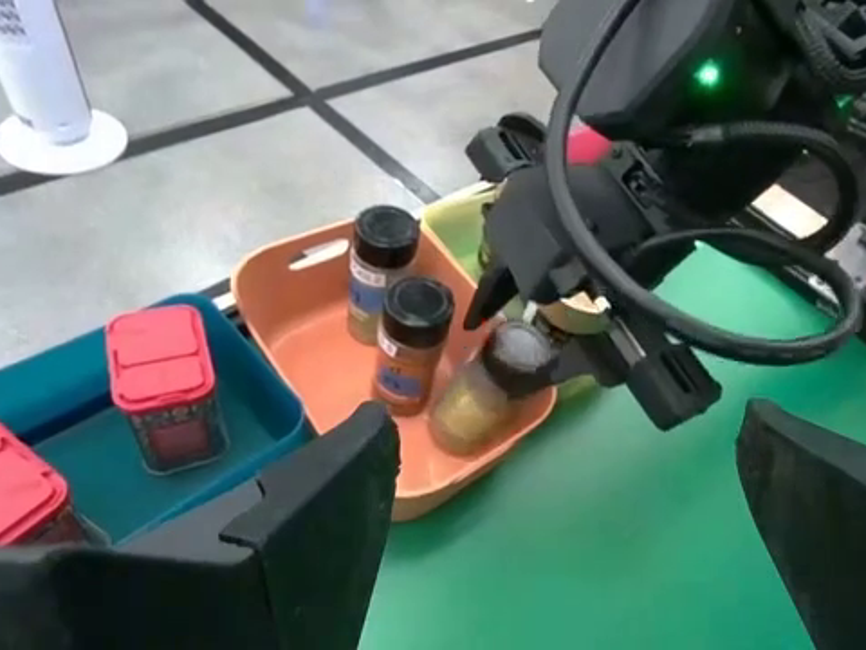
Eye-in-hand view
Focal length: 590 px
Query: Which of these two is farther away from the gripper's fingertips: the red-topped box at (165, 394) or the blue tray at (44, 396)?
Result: blue tray
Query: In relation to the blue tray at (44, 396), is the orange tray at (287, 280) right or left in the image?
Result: right
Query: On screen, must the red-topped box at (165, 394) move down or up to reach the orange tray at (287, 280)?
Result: up
